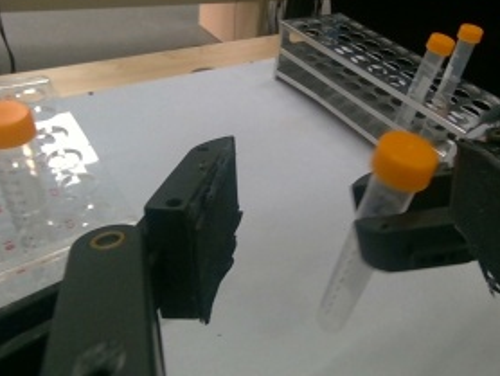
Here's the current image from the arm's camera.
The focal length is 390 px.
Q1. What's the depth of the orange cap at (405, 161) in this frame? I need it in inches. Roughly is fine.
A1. I'd estimate 5in.

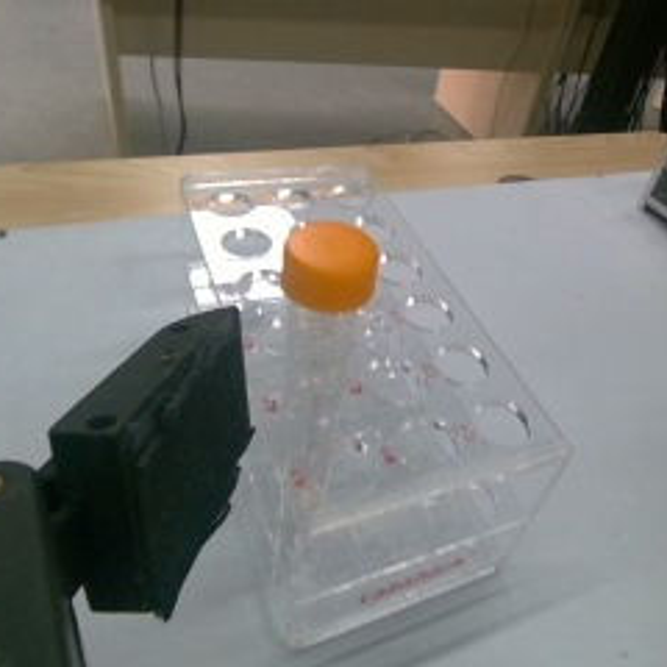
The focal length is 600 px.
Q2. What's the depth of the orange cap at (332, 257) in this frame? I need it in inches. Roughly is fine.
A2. I'd estimate 5in.

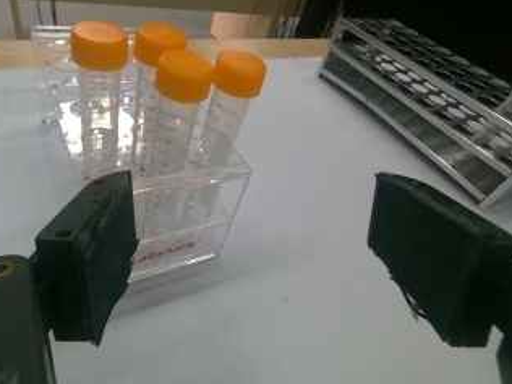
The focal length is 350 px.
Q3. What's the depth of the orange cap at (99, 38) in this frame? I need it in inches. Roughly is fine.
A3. I'd estimate 5in.

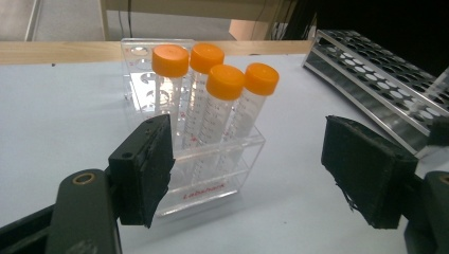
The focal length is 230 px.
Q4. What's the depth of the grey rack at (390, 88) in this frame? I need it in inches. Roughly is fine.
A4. I'd estimate 13in.

